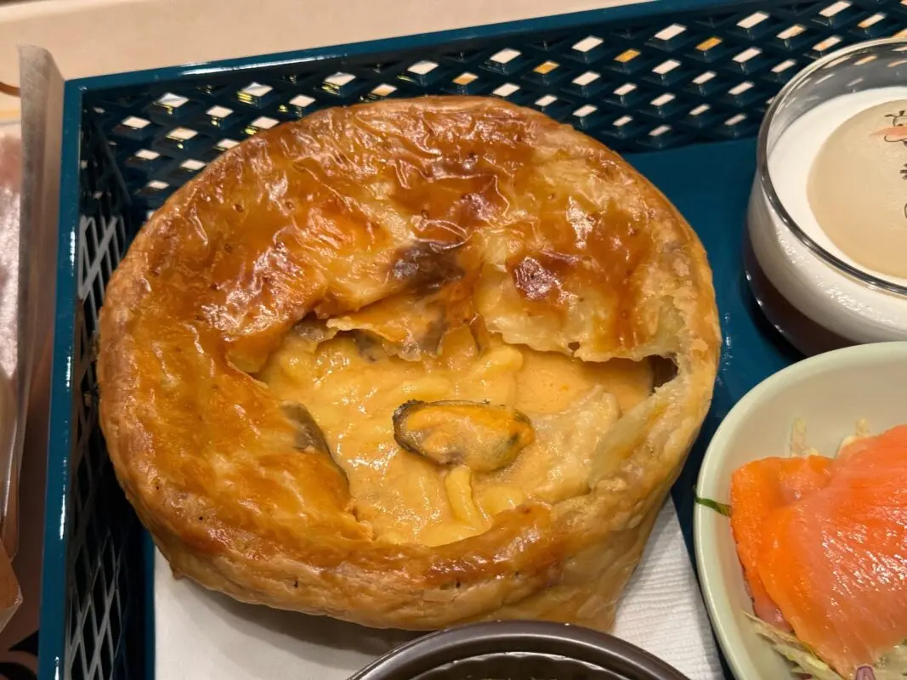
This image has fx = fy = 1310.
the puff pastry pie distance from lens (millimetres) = 343
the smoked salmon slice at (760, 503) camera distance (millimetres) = 309
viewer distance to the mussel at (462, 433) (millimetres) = 320
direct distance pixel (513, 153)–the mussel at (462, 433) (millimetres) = 76
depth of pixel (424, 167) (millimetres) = 346
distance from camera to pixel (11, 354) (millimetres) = 344
